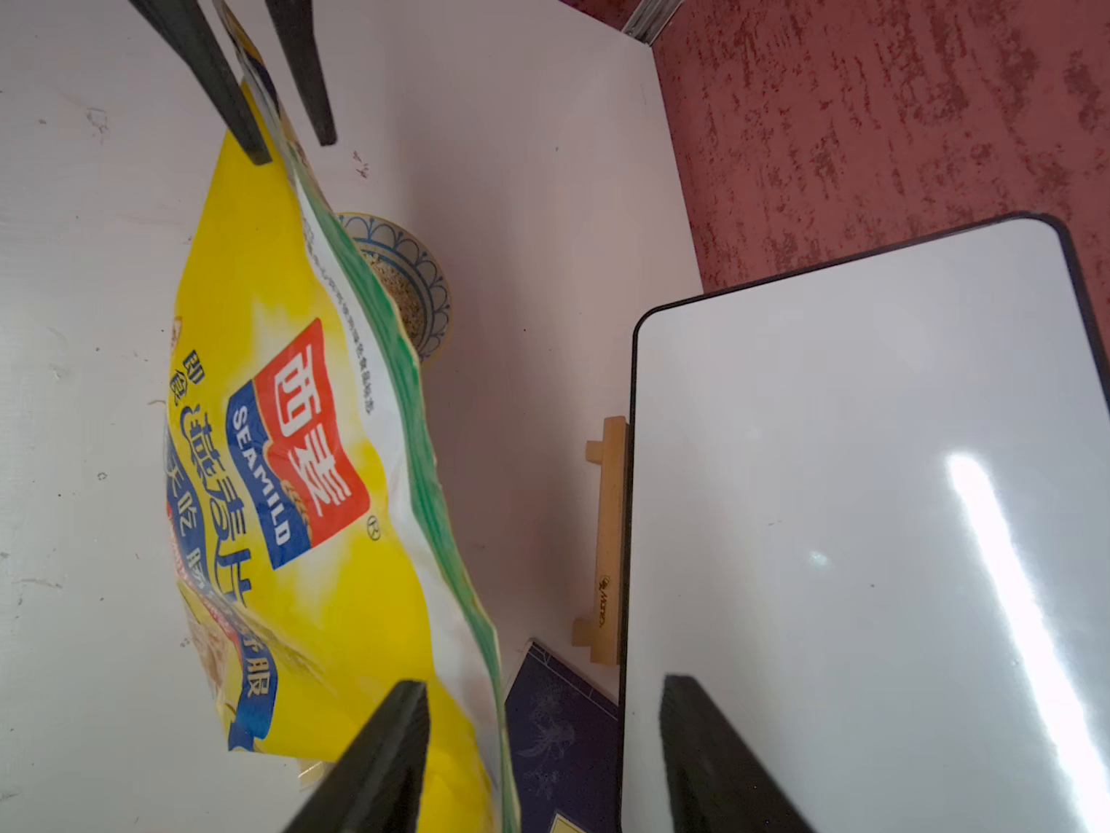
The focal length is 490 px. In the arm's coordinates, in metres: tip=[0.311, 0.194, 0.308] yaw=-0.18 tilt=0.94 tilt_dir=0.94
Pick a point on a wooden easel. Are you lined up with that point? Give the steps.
Wooden easel: pixel (598, 627)
Going straight down, the gripper lands at: (478, 689)
Error right in the picture ≈ 0.194 m
Error up in the picture ≈ 0.010 m
Picture right, in the arm's axes = (cos(yaw), sin(yaw)) = (cos(-0.18), sin(-0.18)) = (0.984, -0.179)
Picture up, in the arm's axes = (-sin(yaw), cos(yaw)) = (0.179, 0.984)
Move = error right · picture right + error up · picture up = 0.194 · (0.984, -0.179) + 0.010 · (0.179, 0.984) = (0.193, -0.025) m
New position = tip + move = (0.311, 0.194) + (0.193, -0.025) = (0.504, 0.169) m
Length of the move = √(0.193² + (-0.025)²) = 0.195 m
Lined up (within 0.02 m)? 0.195 ≥ 0.02, so no
